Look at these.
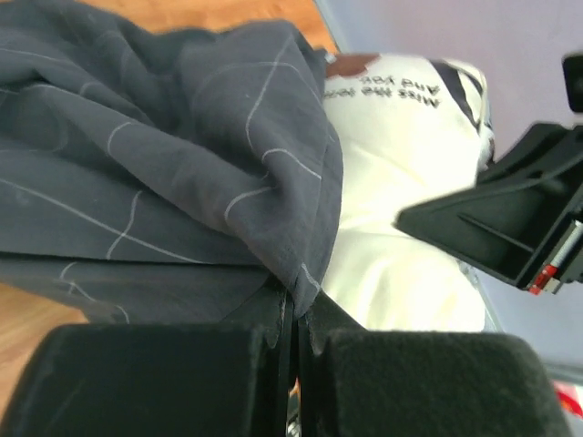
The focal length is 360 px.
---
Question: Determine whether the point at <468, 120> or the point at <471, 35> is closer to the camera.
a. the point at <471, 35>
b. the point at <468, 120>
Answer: b

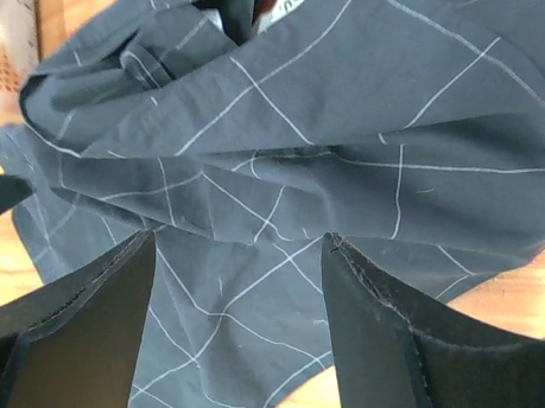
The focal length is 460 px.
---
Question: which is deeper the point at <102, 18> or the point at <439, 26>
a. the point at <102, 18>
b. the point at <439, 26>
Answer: a

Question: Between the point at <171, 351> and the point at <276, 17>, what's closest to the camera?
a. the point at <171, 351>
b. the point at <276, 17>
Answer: b

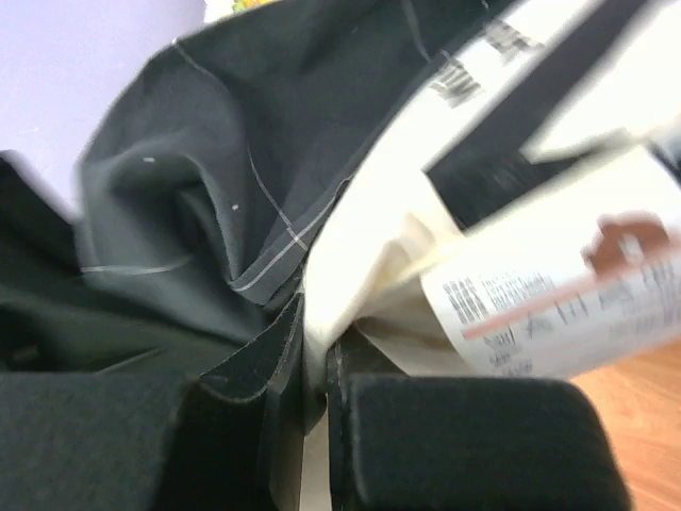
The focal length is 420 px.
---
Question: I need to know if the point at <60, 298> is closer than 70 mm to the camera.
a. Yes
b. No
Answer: b

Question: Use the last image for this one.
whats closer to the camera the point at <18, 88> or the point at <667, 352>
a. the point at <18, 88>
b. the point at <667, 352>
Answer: b

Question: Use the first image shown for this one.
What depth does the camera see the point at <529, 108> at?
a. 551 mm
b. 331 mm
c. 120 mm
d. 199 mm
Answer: a

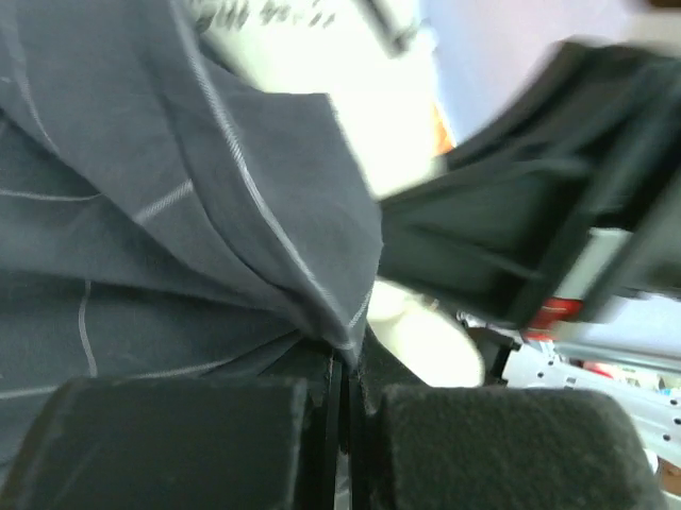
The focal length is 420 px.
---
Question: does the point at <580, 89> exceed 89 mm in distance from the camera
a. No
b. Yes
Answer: b

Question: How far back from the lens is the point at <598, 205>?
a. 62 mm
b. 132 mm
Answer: b

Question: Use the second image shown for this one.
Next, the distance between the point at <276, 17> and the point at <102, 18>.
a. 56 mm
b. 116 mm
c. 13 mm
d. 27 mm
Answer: b

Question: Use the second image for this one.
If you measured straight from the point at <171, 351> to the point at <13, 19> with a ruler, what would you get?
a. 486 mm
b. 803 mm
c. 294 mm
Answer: a

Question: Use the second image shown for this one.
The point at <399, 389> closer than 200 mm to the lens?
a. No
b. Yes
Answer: b

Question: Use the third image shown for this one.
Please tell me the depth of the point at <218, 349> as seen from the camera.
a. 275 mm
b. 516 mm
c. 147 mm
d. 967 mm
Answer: c

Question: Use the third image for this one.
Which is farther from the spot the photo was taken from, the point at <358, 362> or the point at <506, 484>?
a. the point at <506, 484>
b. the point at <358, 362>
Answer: b

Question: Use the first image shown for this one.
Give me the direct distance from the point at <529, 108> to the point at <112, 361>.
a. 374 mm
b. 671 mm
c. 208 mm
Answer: b

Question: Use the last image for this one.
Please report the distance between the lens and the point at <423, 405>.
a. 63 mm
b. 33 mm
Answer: b

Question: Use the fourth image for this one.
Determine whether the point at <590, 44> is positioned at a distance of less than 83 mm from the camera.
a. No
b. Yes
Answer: a

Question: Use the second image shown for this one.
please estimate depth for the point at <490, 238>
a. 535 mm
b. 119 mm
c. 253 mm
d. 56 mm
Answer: c

